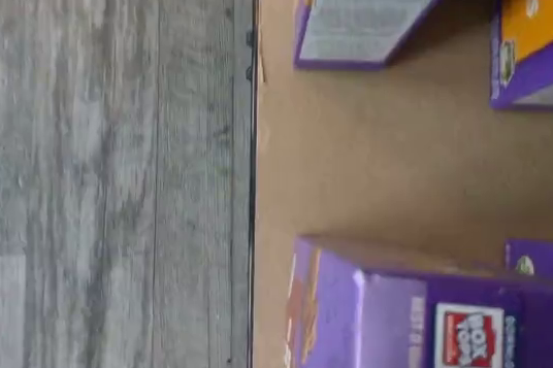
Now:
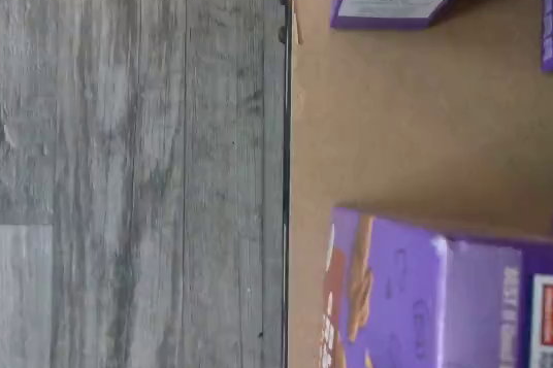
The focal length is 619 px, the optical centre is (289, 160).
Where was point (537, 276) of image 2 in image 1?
[439, 305]
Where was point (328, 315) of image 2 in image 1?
[287, 340]
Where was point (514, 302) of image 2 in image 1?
[420, 327]
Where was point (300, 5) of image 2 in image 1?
[265, 48]
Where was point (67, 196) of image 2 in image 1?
[41, 226]
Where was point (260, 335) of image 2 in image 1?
[228, 361]
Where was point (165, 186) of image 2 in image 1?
[137, 216]
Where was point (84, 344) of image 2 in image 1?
out of view
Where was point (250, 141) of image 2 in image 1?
[219, 173]
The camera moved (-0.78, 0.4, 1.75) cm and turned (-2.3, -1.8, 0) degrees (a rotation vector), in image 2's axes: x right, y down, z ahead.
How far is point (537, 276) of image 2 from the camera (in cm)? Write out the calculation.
Same point in image 1: (439, 305)
Lens distortion: small
Without the rotation = (439, 305) rotated by (2.3, 1.8, 0) degrees = (458, 280)
Parallax in x = 458 - 537 = -79 px
Pixels from centre = 458 - 289 = 169 px
Depth = (focal length * move right - pixels from centre * move ahead) / parallax = (619 * (-0.78) - 169 * 1.75) / (-79) = (-482.82 - 295.75) / (-79) = -778.57 / (-79) = 9.9 cm
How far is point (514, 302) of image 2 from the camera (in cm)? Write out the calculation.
Same point in image 1: (420, 327)
Lens distortion: small
Without the rotation = (420, 327) rotated by (2.3, 1.8, 0) degrees = (439, 302)
Parallax in x = 439 - 514 = -75 px
Pixels from centre = 439 - 289 = 150 px
Depth = (focal length * move right - pixels from centre * move ahead) / parallax = (619 * (-0.78) - 150 * 1.75) / (-75) = (-482.82 - 262.5) / (-75) = -745.32 / (-75) = 9.9 cm
